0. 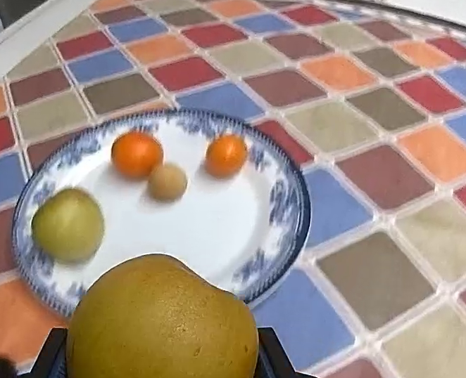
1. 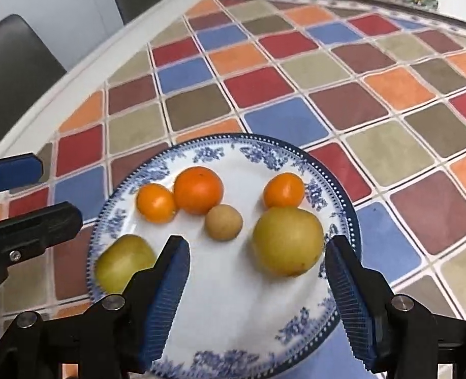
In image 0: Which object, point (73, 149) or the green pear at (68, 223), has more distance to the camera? point (73, 149)
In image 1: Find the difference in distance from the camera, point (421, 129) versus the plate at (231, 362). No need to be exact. 0.09 m
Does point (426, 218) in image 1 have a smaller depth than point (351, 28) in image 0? yes
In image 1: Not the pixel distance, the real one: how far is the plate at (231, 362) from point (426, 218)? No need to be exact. 0.19 m
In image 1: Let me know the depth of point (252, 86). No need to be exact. 0.35 m
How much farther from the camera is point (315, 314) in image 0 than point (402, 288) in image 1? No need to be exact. 0.06 m
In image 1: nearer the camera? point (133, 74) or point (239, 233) point (239, 233)
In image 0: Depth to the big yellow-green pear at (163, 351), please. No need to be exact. 0.09 m
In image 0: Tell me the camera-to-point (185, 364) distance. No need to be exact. 0.09 m
